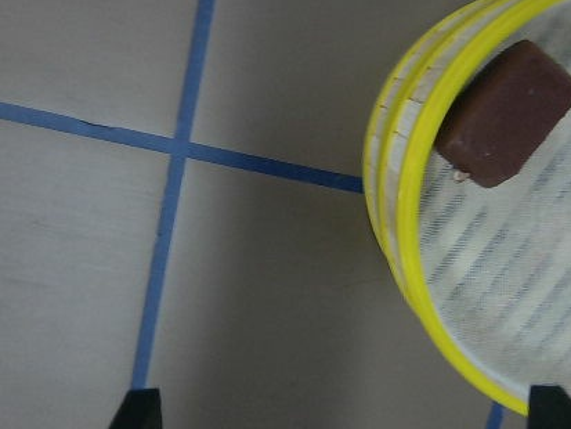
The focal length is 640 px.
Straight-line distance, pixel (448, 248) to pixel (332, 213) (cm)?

Approximately 9.5 cm.

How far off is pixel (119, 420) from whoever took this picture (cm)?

Estimated at 13.5 cm.

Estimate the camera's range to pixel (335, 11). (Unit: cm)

Maybe 38.0 cm.

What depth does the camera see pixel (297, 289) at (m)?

Its depth is about 0.420 m.

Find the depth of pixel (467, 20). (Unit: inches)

12.7 in.

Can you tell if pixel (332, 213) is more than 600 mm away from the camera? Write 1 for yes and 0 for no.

0

